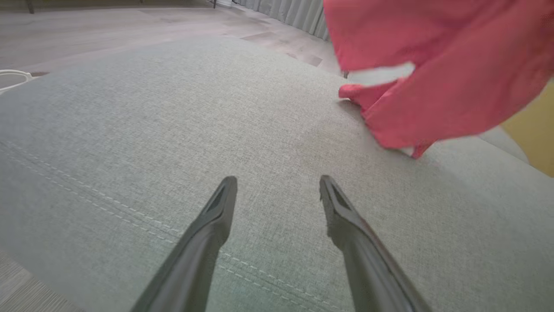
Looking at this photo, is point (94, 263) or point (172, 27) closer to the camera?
point (94, 263)

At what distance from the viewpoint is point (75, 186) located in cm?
14.6

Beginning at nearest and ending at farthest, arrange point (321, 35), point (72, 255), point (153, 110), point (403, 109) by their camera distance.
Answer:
1. point (72, 255)
2. point (153, 110)
3. point (403, 109)
4. point (321, 35)

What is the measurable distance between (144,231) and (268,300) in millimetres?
96

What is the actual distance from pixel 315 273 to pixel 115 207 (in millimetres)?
148

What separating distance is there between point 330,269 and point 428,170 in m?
0.179

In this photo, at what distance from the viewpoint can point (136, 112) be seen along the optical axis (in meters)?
0.190

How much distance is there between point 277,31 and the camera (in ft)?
8.457

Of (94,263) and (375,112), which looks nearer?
(94,263)

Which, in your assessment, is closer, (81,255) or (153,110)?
(81,255)

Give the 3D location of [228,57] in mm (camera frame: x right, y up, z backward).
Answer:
(-79, 174, -333)

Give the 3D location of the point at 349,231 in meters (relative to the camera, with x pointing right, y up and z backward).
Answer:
(0.027, -0.024, -0.078)

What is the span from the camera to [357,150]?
23.3 cm

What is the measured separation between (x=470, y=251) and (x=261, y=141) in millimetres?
215

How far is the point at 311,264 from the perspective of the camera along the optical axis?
5.92 inches

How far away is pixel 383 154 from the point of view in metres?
0.241

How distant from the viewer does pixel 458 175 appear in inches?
9.98

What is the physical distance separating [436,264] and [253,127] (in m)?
0.201

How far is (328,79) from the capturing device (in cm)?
39.0

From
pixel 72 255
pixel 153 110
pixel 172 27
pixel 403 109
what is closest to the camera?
pixel 72 255

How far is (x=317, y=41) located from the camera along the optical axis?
2888 millimetres

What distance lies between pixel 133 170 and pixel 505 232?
357 millimetres

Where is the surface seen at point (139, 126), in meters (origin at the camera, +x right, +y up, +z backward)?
(-0.121, 0.035, -0.181)
